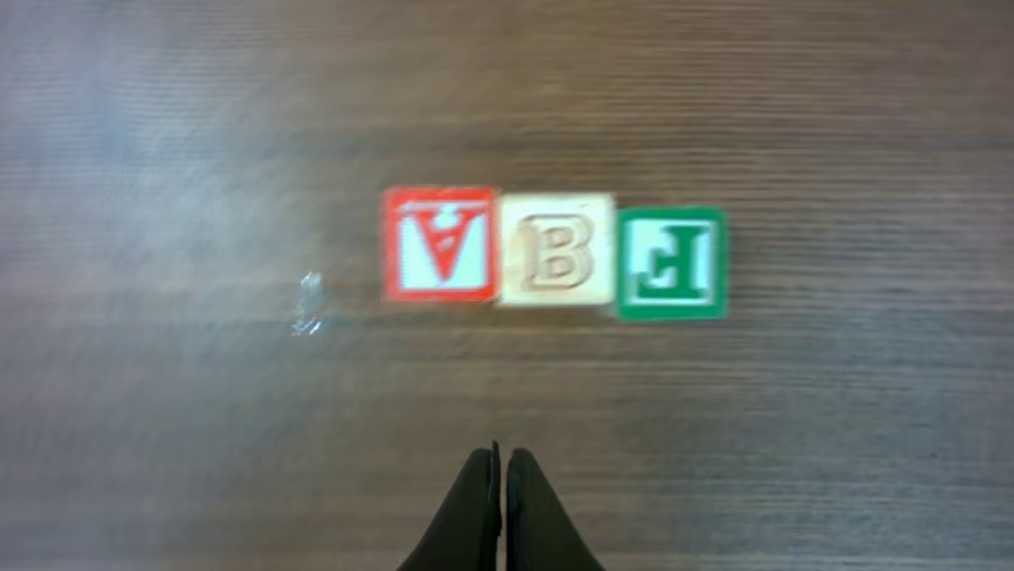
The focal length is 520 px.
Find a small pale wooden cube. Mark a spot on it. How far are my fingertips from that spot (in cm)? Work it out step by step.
Where the fingertips would meet: pixel (501, 472), depth ~ 9.5 cm
Small pale wooden cube: pixel (558, 227), depth ~ 13.7 cm
Ahead = object depth - fingertip depth = 13.7 - 9.5 = 4.2 cm
Right of the fingertips ~ 1.5 cm
Down from the fingertips ~ -5.0 cm
Distance = sqrt(ahead**2 + right**2 + down**2) = sqrt(4.2**2 + 1.5**2 + (-5.0)**2) = 6.7 cm
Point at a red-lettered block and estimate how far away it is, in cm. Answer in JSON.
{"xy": [441, 262], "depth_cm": 13.8}
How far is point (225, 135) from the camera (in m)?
0.167
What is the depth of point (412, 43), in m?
0.166
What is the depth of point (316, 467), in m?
0.171
